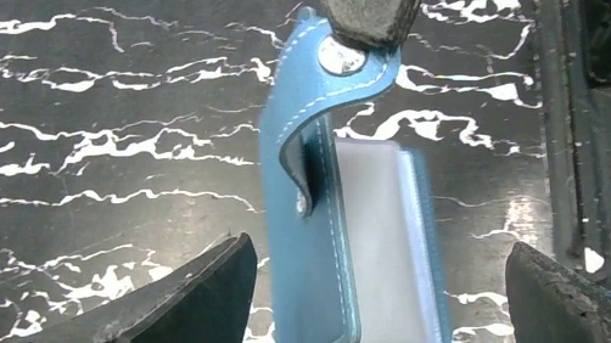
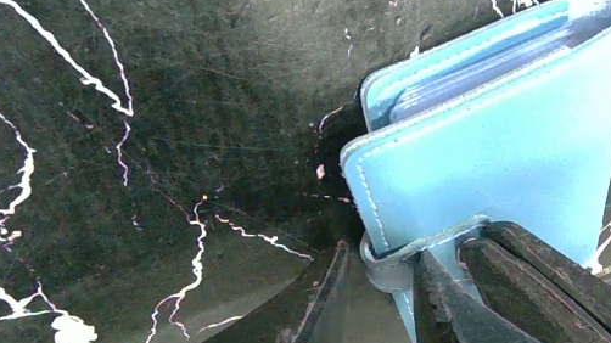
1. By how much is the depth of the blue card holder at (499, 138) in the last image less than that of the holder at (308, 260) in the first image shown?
3.1cm.
